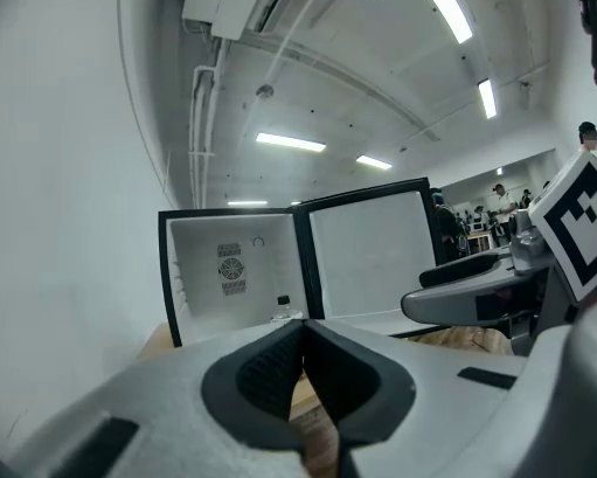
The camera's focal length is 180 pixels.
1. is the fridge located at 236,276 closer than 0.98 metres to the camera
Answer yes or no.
yes
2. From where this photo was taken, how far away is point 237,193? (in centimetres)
511.7 centimetres
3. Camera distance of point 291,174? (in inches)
196.1 inches
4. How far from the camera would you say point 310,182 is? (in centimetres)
559.2 centimetres
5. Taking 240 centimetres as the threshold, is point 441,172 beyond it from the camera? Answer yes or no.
yes
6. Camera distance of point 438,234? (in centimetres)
41.3 centimetres
